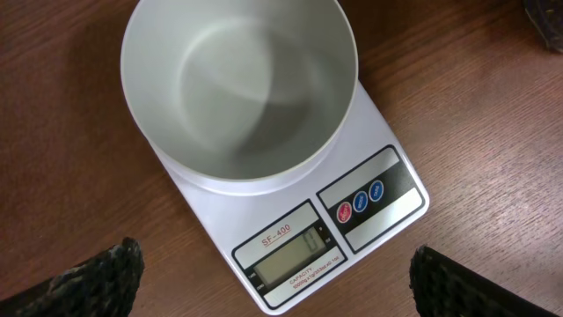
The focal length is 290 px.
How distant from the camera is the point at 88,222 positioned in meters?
0.218

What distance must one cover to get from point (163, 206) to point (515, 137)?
298 mm

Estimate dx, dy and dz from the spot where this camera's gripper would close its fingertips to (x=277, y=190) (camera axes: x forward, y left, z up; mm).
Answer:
(98, 2, 12)

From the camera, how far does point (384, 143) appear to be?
211 mm

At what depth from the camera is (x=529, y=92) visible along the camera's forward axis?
24.4cm

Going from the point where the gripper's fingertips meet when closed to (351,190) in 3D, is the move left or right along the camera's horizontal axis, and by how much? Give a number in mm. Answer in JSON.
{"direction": "right", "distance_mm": 52}

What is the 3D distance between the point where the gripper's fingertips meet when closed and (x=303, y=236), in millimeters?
116

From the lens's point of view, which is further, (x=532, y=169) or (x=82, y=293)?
(x=532, y=169)

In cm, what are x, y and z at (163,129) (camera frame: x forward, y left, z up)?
(15.7, 6.5, 1.6)

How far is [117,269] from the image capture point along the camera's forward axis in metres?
0.080

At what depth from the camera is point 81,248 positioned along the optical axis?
0.217 metres

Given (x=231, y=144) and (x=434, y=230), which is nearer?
(x=231, y=144)

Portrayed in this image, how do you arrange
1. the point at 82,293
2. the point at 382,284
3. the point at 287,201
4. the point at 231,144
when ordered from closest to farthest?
1. the point at 82,293
2. the point at 231,144
3. the point at 287,201
4. the point at 382,284

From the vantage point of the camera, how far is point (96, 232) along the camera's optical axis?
0.716 ft

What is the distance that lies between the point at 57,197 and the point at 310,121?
20.1 cm

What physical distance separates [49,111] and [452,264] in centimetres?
27.8

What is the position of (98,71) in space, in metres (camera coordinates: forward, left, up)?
(0.224, 0.145, 0.069)

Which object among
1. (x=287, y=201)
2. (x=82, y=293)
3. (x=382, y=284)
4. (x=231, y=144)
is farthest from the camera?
(x=382, y=284)

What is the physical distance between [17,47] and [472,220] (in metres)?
0.392

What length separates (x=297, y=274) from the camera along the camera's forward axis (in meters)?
0.208

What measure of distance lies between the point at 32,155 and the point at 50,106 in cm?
4.0

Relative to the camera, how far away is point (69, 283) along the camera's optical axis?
6.4 centimetres

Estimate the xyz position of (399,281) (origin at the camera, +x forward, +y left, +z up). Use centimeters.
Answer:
(23.0, -9.5, -9.9)

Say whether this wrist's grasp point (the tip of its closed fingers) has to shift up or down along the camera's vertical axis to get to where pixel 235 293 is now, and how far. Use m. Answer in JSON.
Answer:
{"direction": "down", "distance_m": 0.071}

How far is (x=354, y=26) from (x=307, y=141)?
13.2cm

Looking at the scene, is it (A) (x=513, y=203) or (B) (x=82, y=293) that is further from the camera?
(A) (x=513, y=203)

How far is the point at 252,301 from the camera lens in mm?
222
